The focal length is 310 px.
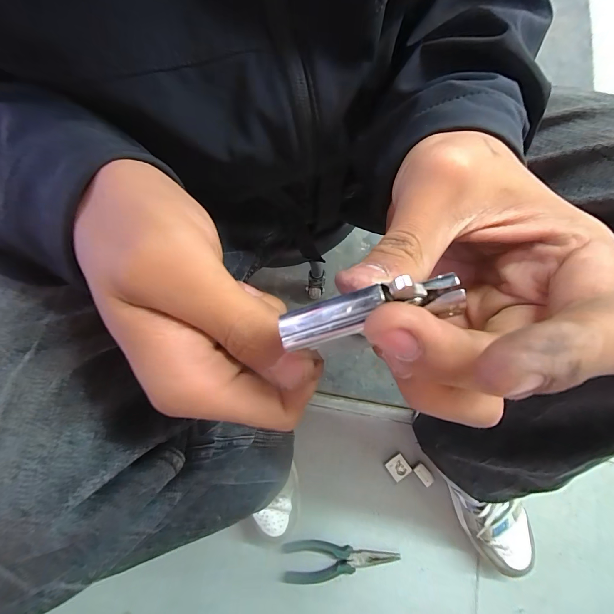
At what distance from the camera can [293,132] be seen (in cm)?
19.4

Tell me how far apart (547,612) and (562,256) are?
0.778 meters

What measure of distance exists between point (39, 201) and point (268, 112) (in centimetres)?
12.9

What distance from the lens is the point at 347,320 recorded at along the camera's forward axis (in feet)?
0.278

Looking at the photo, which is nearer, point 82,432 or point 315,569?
point 82,432

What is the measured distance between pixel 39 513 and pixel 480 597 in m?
0.728

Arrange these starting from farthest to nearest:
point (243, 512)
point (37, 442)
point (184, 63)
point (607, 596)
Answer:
point (607, 596) → point (243, 512) → point (184, 63) → point (37, 442)

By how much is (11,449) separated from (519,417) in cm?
42.4

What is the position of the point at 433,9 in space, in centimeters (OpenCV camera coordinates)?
(7.8, -18.2, 19.2)

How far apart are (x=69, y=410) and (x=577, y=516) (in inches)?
30.72

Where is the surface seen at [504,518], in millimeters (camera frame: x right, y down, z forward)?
(309, 330, 489)

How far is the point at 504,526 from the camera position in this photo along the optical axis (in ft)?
1.597

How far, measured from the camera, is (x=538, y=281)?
0.342 feet

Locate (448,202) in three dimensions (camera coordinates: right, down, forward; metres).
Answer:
(0.048, -0.036, 0.107)

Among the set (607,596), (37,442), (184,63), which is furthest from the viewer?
(607,596)

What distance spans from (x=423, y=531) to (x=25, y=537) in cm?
64.2

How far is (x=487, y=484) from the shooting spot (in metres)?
0.415

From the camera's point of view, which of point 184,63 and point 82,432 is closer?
point 82,432

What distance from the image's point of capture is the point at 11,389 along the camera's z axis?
107 millimetres

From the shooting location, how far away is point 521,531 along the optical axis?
0.506 metres

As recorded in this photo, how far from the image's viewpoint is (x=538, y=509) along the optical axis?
57.3 cm

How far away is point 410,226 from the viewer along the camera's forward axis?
0.351ft
